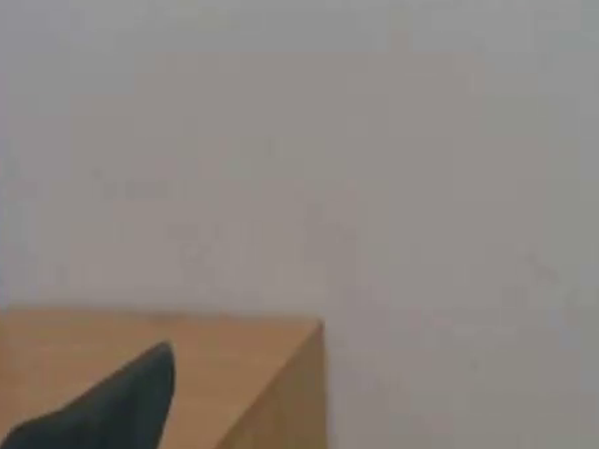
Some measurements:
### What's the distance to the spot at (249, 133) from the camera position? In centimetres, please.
73.8 centimetres

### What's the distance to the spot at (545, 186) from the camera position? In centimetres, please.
65.0 centimetres

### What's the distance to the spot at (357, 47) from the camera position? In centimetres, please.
69.1 centimetres

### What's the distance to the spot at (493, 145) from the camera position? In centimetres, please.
66.1 centimetres

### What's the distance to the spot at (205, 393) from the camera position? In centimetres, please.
54.8 centimetres

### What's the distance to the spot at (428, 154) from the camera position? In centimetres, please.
68.2 centimetres

